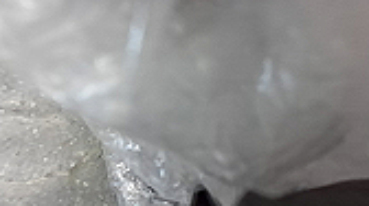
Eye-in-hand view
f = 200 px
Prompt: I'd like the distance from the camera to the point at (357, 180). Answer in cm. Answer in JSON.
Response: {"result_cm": 12}

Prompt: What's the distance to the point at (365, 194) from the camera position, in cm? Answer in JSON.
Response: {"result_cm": 11}

